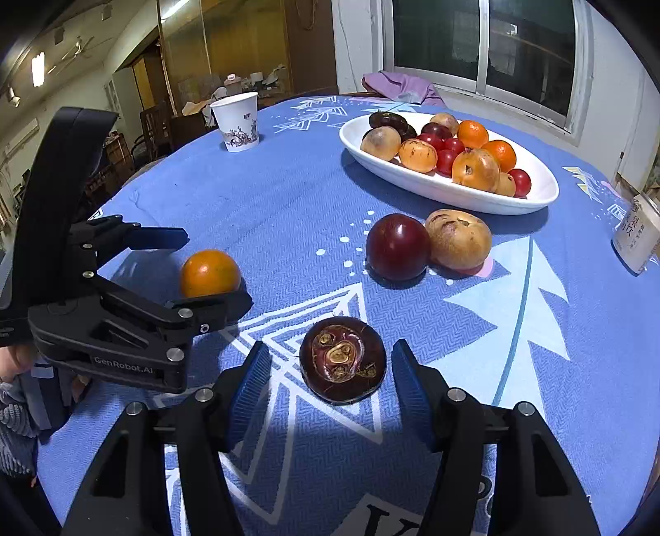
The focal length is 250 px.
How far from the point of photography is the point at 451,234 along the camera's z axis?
137 mm

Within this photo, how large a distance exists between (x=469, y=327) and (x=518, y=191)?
0.535 ft

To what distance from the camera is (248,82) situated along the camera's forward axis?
1.26m

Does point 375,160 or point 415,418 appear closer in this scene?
point 415,418

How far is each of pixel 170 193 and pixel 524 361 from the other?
38.7 centimetres

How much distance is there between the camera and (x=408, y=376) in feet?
0.30

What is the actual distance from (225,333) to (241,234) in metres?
0.09

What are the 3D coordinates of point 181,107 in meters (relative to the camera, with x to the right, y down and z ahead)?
(-1.114, -1.292, 1.306)

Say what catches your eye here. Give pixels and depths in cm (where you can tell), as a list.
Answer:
- dark brown mangosteen [342,365]: 10.4 cm
- tan fruit [458,239]: 13.5 cm
- dark red plum [398,246]: 13.5 cm
- white can [637,235]
- white oval plate [412,177]: 16.9 cm

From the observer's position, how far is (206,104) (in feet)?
3.60

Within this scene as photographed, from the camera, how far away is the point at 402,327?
0.14 metres

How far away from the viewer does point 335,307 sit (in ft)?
0.48

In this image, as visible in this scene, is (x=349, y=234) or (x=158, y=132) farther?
(x=158, y=132)

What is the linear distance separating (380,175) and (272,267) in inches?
4.71

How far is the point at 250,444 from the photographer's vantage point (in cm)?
9.8

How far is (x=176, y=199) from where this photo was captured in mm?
250

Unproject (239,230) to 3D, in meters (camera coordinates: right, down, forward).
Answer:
(-0.077, -0.043, 0.199)

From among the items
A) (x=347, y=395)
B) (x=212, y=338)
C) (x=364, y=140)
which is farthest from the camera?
(x=364, y=140)
